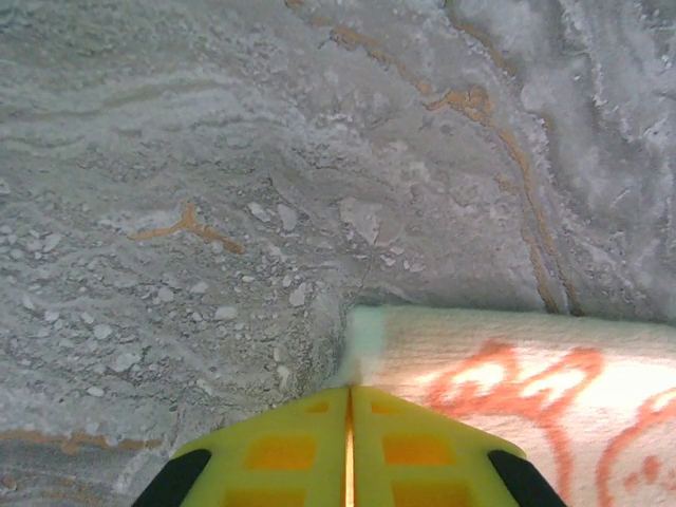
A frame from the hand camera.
### How far away does the point at (179, 52) sit from the point where this was shot?
That's 75 mm.

### How far is the point at (43, 184) away from the point at (179, 52)?
It's about 35 mm.

### The point at (510, 168) is how far from the point at (616, 237)?
35 mm or so.

### Along the viewing direction, how far away is the point at (510, 168)?
Maybe 93 mm.

### What's the range from the camera to the point at (428, 189)?
The camera is 90 mm from the point at (428, 189).

### What is the direct line distance between the point at (285, 183) and the point at (428, 189)?
roughly 31 mm

### Estimate the distance between the camera and the point at (616, 237).
Its depth is about 102 mm.

### camera to the point at (285, 183) distance pls
Around 84 mm.

